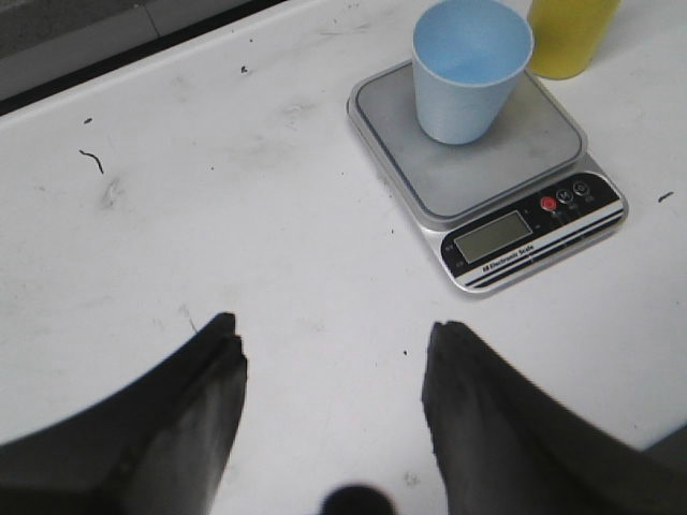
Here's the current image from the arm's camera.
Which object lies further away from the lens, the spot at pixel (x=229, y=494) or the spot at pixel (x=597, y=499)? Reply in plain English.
Between the spot at pixel (x=229, y=494) and the spot at pixel (x=597, y=499), the one lying at greater depth is the spot at pixel (x=229, y=494).
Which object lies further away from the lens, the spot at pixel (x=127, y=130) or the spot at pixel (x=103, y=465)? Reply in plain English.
Between the spot at pixel (x=127, y=130) and the spot at pixel (x=103, y=465), the one lying at greater depth is the spot at pixel (x=127, y=130).
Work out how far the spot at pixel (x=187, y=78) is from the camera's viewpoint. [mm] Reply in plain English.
The range from the camera to the spot at pixel (x=187, y=78) is 492 mm.
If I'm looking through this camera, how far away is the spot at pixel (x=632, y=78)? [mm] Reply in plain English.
Relative to the camera, the spot at pixel (x=632, y=78) sits at a depth of 465 mm.
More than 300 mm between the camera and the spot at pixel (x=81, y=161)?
yes
